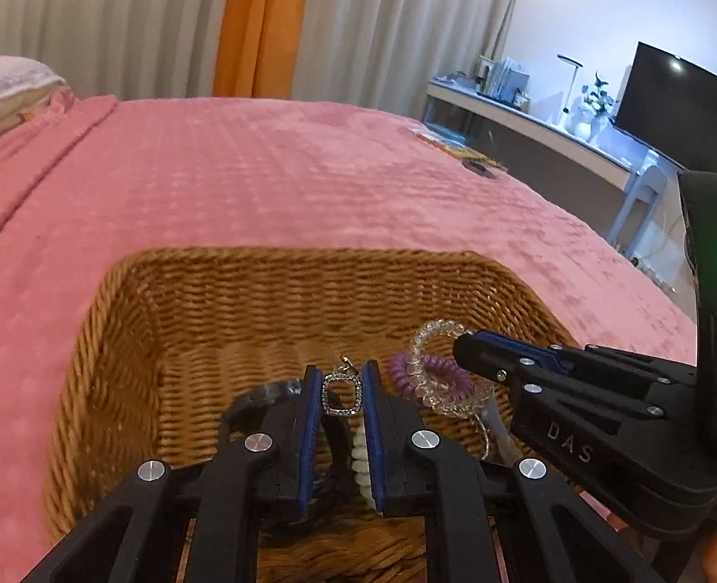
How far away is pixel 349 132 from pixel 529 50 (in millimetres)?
1846

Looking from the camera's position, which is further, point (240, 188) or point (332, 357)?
point (240, 188)

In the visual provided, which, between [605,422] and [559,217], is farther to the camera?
[559,217]

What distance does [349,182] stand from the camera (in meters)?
0.506

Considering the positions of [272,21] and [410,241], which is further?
[272,21]

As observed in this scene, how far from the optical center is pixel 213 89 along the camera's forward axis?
1.446 meters

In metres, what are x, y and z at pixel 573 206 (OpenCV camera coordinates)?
(1.030, -0.402, 1.404)

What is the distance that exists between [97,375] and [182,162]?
445 millimetres

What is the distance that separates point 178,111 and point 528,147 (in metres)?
1.726

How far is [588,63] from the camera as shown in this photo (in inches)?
52.53

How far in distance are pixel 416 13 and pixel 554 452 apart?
2.259 metres

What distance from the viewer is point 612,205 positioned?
1.164m

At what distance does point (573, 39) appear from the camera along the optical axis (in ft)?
4.469

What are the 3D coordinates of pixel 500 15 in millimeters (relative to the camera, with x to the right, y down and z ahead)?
(1000, -1884, 1683)

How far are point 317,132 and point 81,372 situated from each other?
76.7cm

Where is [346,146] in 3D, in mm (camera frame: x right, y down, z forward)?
(-23, -304, 690)

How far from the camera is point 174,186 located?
0.391m

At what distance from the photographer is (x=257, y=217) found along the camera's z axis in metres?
0.364

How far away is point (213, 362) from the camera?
199 mm

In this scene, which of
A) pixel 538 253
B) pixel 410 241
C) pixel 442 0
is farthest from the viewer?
pixel 442 0

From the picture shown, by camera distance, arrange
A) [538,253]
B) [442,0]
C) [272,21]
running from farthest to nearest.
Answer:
[442,0] > [272,21] > [538,253]

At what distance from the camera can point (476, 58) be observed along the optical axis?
6.169 ft

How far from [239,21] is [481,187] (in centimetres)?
150.7
